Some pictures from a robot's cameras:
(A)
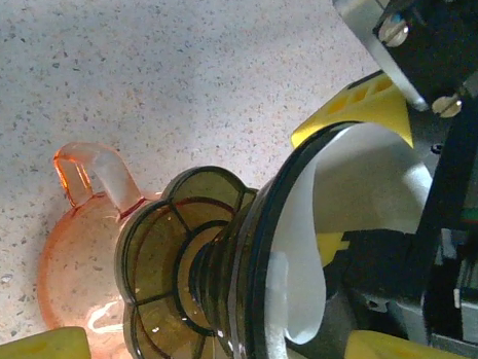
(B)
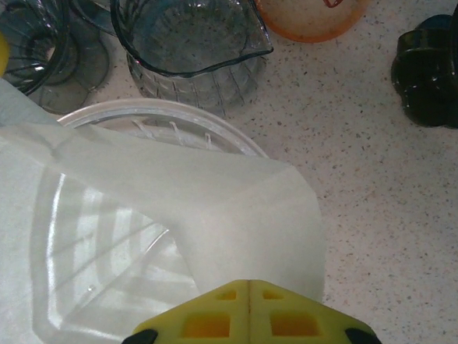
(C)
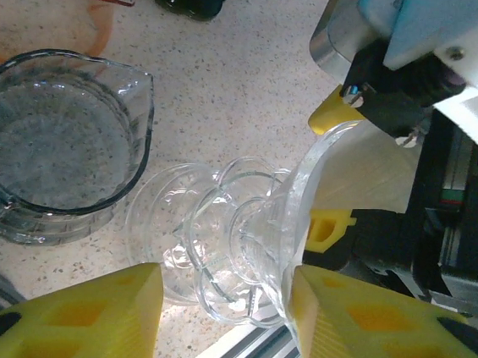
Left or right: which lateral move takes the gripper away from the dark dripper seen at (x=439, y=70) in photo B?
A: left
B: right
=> A
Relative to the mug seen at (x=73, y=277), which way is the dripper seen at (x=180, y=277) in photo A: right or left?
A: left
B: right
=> B
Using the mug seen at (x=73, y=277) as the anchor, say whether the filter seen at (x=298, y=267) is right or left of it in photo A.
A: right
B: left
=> A
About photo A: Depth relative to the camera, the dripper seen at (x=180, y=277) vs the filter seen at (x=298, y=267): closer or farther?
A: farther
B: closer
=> A
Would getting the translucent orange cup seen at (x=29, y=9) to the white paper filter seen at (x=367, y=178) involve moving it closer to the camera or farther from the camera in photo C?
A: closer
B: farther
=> A
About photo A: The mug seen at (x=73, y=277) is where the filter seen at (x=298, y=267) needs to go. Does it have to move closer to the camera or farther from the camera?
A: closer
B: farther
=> B
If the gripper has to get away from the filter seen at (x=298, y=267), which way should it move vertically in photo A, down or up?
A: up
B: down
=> B
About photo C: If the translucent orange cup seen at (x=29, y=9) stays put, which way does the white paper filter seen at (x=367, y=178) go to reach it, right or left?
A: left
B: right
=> A
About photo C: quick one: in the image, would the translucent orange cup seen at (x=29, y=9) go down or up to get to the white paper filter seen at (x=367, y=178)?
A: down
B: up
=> A
